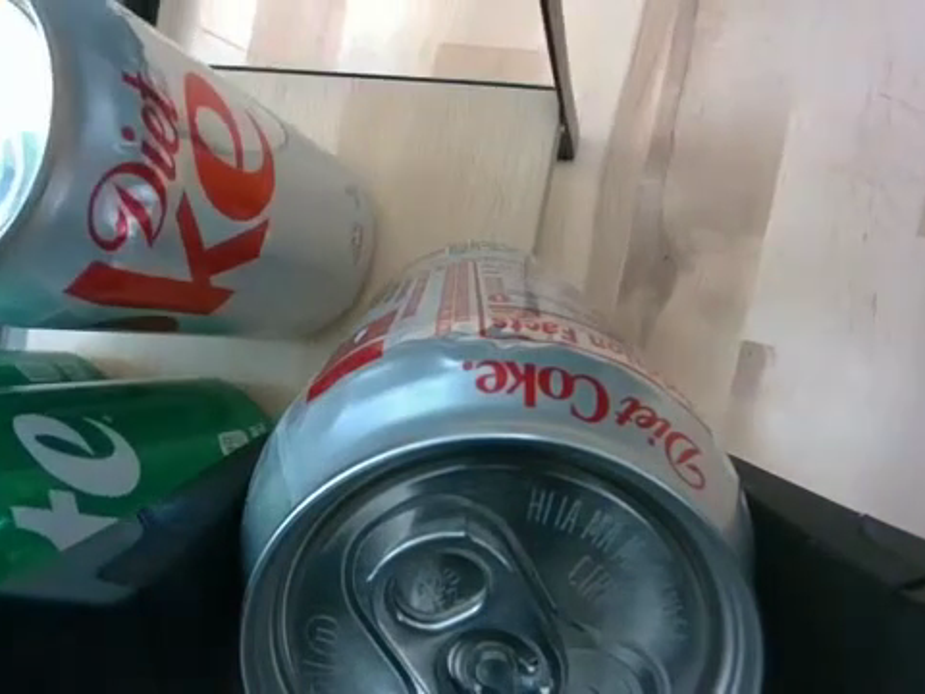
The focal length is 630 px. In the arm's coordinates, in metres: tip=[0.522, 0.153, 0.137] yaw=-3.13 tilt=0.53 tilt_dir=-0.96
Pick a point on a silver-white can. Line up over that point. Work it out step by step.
Silver-white can: at (498, 540)
Where the gripper would land: (477, 461)
Gap right in the image ≈ 0.012 m
Gap up in the image ≈ -0.005 m
Image right, in the arm's axes = (cos(yaw), sin(yaw)) = (cos(-3.13), sin(-3.13)) = (-1.000, -0.012)
Image up, in the arm's axes = (-sin(yaw), cos(yaw)) = (0.012, -1.000)
Move = gap right × image right + gap up × image up = 0.012 × (-1.000, -0.012) + (-0.005) × (0.012, -1.000) = (-0.012, 0.005) m
New position = tip + move = (0.522, 0.153) + (-0.012, 0.005) = (0.510, 0.158) m
Distance to move = √((-0.012)² + 0.005²) = 0.013 m
Lined up before moving (within 0.02 m)? 0.013 < 0.02, so yes
